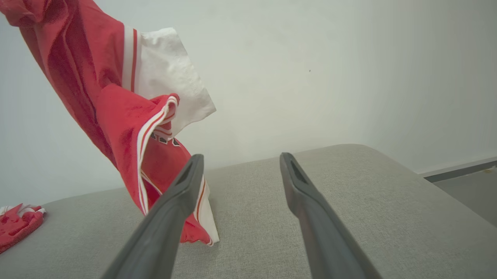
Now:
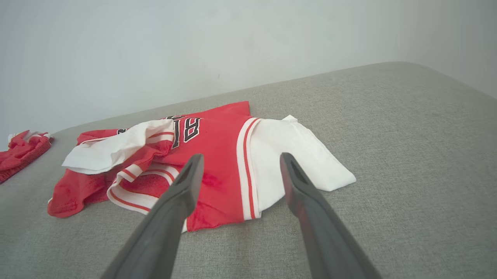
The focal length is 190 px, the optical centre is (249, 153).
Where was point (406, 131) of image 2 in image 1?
[349, 214]
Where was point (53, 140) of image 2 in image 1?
[45, 215]
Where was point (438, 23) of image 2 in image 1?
[379, 111]
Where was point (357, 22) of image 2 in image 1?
[316, 113]
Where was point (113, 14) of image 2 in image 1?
hidden
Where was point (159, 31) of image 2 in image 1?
hidden
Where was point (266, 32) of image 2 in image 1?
[246, 121]
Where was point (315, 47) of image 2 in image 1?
[285, 131]
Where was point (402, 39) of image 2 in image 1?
[353, 124]
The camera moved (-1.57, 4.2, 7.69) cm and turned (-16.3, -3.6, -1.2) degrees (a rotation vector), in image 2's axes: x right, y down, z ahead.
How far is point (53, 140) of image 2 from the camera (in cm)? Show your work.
Match in image 1: (45, 215)
Lens distortion: too large to triangulate
Depth ≈ 46.4 cm
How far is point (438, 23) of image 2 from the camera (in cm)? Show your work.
Match in image 1: (379, 111)
Lens distortion: too large to triangulate
Depth ≈ 47.6 cm
